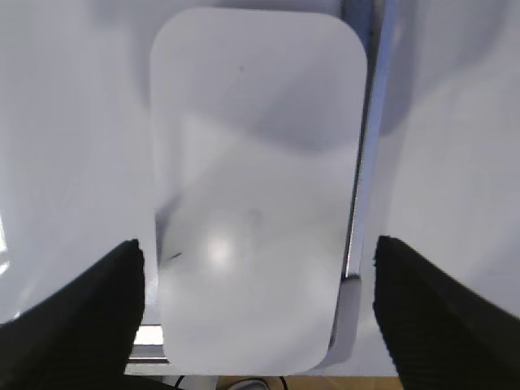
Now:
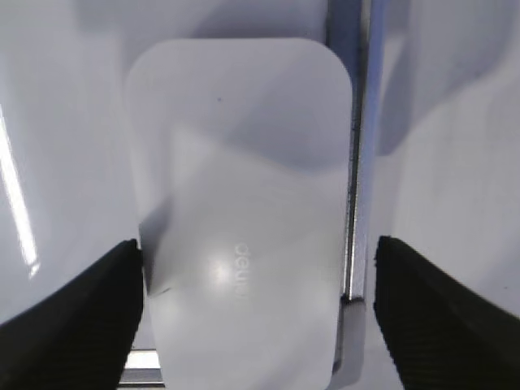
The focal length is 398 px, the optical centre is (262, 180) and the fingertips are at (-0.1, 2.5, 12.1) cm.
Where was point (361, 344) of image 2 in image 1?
[355, 323]
